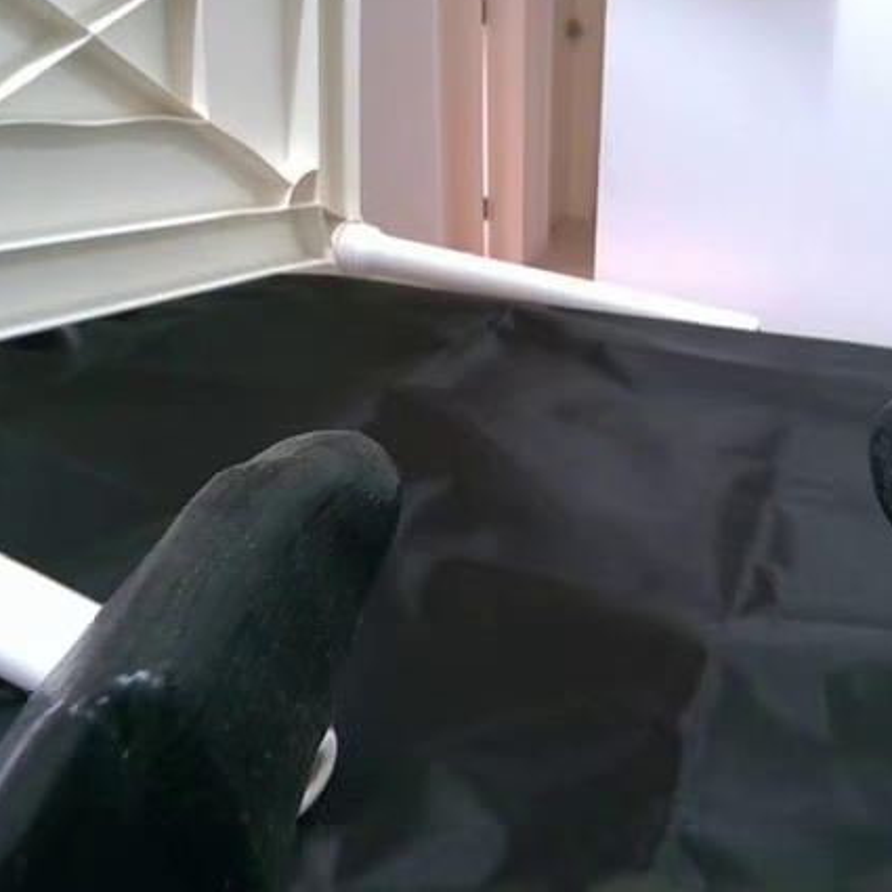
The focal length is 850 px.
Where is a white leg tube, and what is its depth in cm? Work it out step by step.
Location: (370, 252)
Endpoints: (334, 244), (758, 329)
Size in the image = sqrt((758 - 334)**2 + (329 - 244)**2) = 432 px
Physical size ~ 36.9 cm
Distance = focal length * physical size / size in the image = 850 * 36.9 / 432 = 72.6 cm
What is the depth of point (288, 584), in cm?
7.2
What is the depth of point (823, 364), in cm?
55.0
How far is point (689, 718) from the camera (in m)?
0.28
